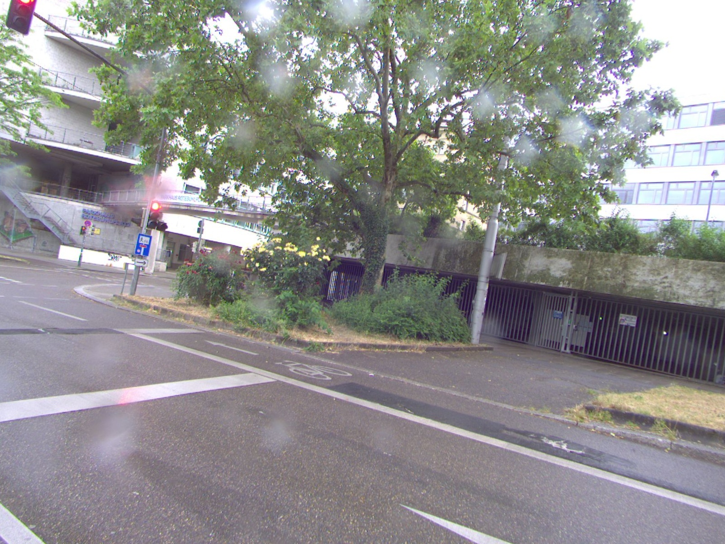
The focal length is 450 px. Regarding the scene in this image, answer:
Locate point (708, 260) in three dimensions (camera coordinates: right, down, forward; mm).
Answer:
(11946, -361, 15202)

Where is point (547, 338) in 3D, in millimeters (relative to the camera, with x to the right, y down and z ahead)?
(7986, 2779, 19045)

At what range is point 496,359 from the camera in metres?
12.9

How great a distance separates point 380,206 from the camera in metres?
16.4

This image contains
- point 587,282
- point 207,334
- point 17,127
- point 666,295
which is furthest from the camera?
point 17,127

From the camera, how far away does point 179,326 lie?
10.7m

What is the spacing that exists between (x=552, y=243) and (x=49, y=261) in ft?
107

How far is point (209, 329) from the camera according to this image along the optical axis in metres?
10.7

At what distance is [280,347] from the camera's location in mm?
9300

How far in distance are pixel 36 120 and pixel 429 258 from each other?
28.4 m

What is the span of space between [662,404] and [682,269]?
32.6 feet

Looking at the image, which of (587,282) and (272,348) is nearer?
(272,348)

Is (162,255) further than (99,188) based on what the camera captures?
No

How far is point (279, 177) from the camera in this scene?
797 inches

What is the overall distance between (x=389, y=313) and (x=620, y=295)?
9477 millimetres

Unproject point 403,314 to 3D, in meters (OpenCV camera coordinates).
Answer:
(1.17, 1.17, 12.75)

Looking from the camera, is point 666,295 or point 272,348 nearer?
point 272,348

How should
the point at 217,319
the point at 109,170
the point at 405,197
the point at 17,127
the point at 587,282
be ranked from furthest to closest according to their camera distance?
the point at 109,170 > the point at 17,127 > the point at 405,197 > the point at 587,282 > the point at 217,319

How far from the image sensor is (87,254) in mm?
36078

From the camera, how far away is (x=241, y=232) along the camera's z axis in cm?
4485

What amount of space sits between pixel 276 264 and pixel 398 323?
3.67 m

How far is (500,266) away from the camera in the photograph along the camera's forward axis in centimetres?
1465

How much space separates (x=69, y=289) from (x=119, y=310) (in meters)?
5.26
